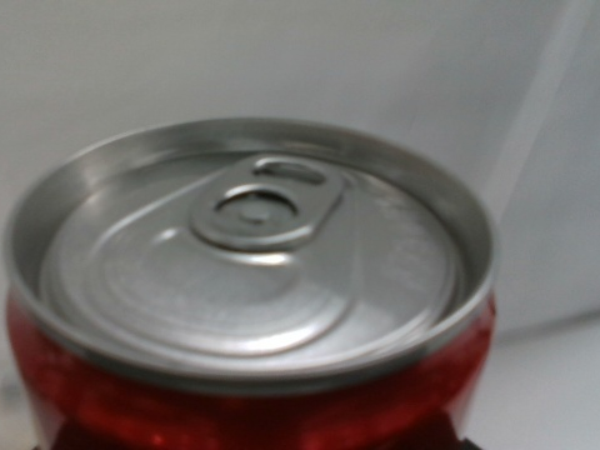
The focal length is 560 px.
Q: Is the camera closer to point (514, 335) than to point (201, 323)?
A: Nope
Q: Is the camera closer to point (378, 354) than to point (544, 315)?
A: Yep
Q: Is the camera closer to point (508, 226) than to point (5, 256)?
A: Nope
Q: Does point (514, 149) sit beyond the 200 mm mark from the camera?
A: Yep
